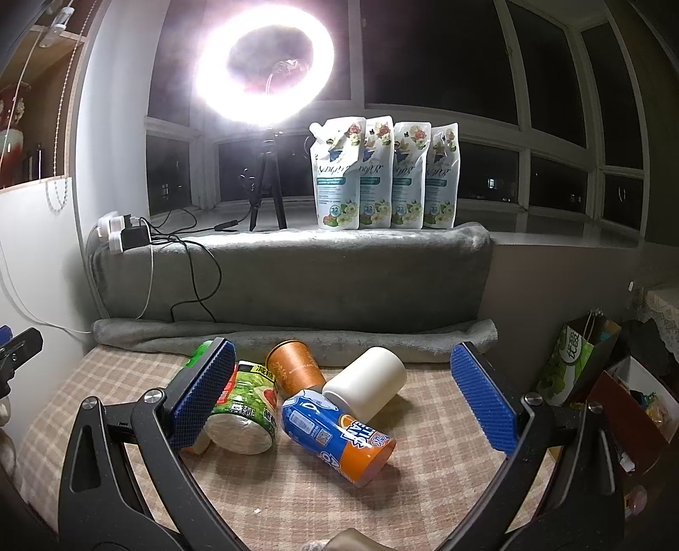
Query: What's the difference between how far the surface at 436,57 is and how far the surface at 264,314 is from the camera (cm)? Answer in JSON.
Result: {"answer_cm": 46.8}
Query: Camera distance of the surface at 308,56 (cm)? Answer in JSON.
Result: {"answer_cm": 40.3}
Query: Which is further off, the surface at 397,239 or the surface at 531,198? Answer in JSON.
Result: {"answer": "surface at 531,198"}
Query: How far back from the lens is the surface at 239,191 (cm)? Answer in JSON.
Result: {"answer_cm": 111.7}
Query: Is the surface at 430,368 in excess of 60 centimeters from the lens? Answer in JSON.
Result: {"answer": false}
